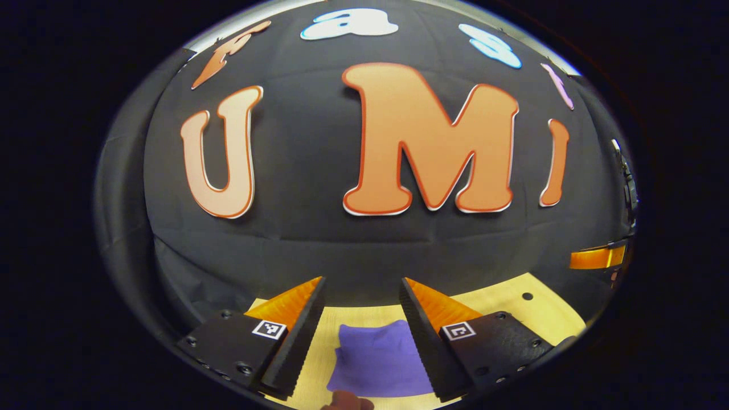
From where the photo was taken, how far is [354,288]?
17.61 inches

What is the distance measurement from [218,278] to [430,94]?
0.729 meters

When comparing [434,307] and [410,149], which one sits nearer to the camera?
[434,307]

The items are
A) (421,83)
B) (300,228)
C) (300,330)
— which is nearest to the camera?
(300,330)

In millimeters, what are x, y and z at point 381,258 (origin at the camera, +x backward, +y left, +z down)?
(-394, -38, 127)

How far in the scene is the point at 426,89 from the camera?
0.224 meters

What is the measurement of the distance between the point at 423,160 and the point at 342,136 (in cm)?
13.9

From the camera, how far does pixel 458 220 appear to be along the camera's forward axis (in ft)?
1.158

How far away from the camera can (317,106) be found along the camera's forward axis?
9.57 inches

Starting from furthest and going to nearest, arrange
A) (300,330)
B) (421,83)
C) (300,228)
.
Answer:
(300,228), (421,83), (300,330)

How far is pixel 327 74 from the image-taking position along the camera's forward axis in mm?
221

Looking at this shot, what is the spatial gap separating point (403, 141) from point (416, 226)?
7.43 inches

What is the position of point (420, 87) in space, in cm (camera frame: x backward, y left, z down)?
(-22.3, -9.0, -22.0)

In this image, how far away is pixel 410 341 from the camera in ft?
1.211

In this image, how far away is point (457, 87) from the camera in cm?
21.8

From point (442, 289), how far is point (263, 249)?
1.689ft

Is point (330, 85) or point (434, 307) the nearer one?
point (434, 307)

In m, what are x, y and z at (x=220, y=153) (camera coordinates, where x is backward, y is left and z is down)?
(-0.256, 0.280, -0.121)

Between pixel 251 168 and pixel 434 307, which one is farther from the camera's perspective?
pixel 251 168

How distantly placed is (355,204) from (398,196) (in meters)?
0.077

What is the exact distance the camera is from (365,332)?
41.0 centimetres

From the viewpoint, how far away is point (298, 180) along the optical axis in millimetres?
301

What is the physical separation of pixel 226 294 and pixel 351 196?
566mm
